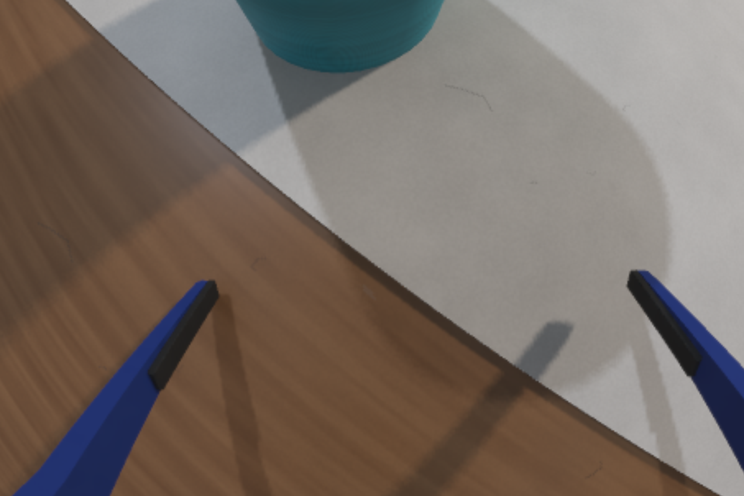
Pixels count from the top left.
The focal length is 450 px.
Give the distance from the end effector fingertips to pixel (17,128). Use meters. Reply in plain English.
The Euclidean distance from the gripper fingertips to pixel (17,128) is 0.124m.
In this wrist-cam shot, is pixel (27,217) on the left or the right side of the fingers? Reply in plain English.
Relative to the end effector, pixel (27,217) falls on the left.
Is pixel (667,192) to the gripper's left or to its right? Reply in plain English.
To center on pixel (667,192), the arm must translate right.
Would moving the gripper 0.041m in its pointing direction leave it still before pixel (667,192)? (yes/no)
no
